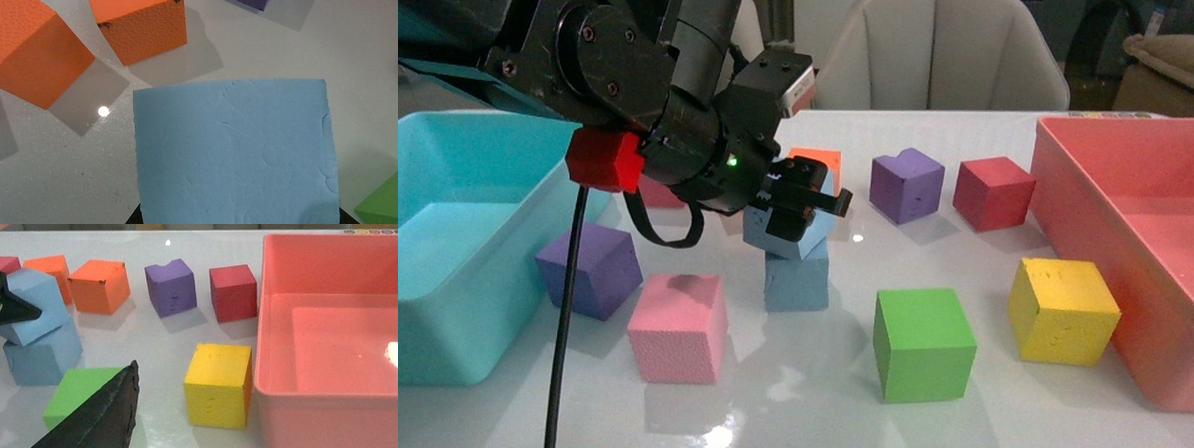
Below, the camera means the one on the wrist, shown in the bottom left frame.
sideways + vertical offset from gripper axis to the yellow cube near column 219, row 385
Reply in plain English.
Correction is 38 mm left and 200 mm down.
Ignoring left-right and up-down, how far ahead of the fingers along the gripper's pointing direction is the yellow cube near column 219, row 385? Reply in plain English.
That'd be 196 mm.
